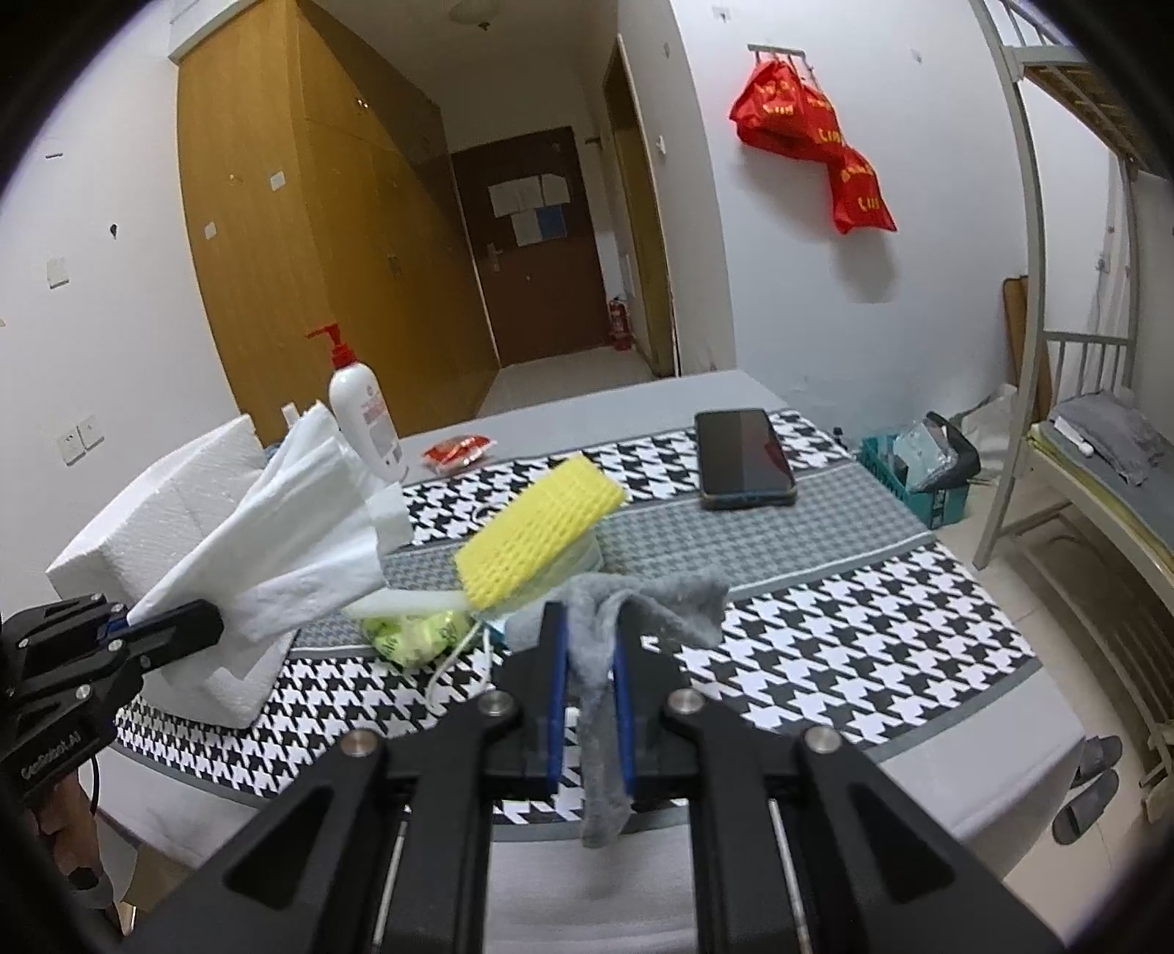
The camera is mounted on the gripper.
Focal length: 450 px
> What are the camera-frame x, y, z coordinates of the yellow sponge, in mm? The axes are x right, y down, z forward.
[-6, -3, 275]
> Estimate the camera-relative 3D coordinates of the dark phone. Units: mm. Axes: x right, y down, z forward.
[127, -25, 352]
